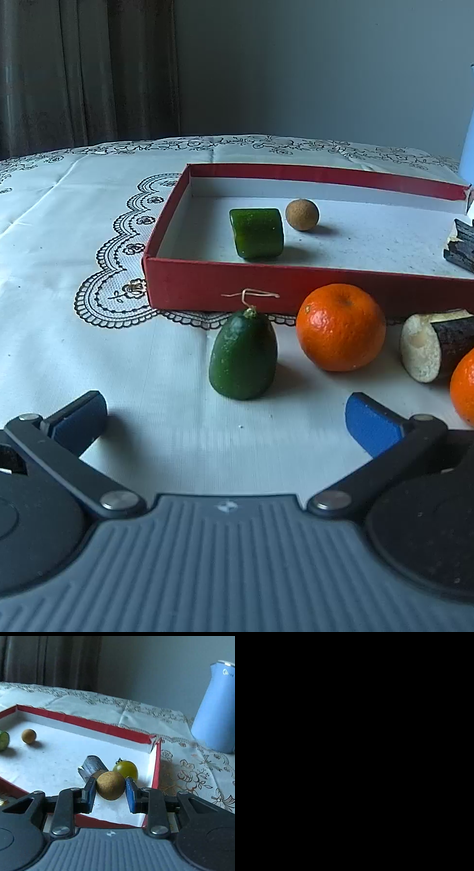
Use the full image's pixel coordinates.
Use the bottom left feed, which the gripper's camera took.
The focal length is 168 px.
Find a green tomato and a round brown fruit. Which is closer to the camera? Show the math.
Green tomato: at (126, 768), depth ≈ 21.5 cm
Round brown fruit: at (110, 785), depth ≈ 12.8 cm
Depths: 12.8 < 21.5
Closer: round brown fruit
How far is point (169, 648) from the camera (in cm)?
96.3
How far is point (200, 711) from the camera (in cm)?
42.1
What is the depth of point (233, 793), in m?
0.24
